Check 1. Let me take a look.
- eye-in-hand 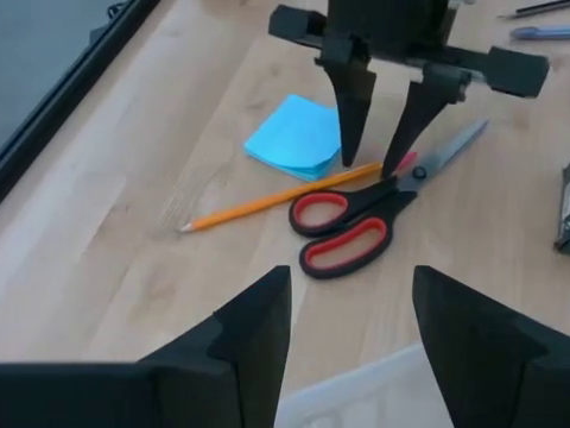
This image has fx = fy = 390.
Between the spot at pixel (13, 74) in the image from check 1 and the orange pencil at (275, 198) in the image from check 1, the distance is 2397 mm.
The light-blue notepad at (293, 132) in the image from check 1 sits 338 mm from the camera.
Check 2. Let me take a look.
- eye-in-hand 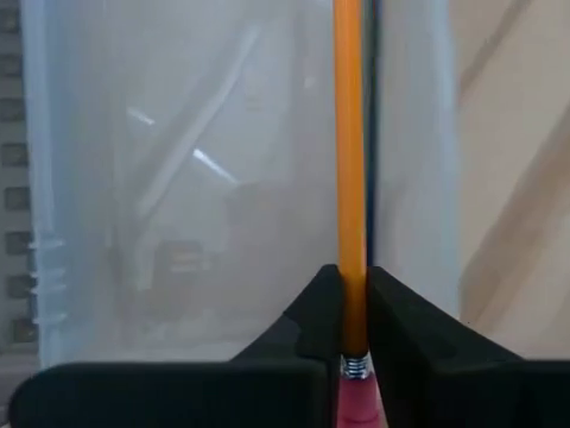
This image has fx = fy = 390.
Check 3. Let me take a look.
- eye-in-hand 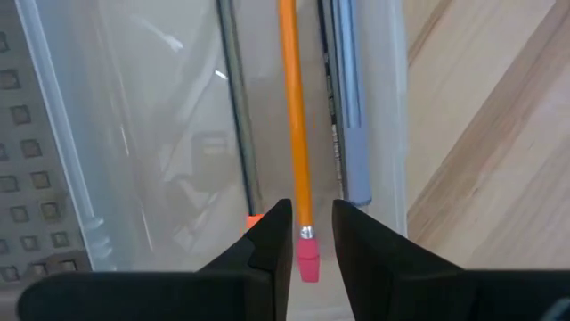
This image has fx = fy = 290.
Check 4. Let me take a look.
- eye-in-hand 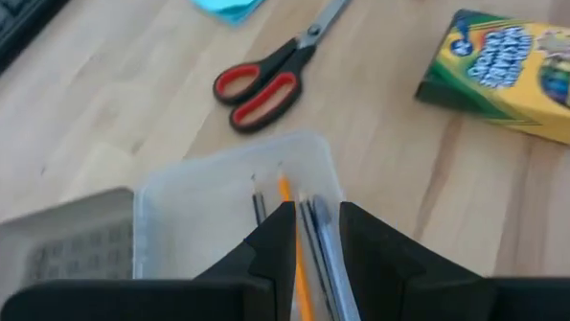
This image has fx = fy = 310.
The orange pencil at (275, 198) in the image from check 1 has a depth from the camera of 310 mm.
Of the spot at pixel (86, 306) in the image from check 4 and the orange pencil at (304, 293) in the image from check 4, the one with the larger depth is the orange pencil at (304, 293) in the image from check 4.
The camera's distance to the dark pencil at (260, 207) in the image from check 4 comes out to 221 mm.
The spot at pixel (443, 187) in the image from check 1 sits 288 mm from the camera.
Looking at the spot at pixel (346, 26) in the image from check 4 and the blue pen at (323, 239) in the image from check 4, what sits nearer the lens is the blue pen at (323, 239) in the image from check 4.
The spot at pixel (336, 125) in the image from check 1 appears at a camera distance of 333 mm.
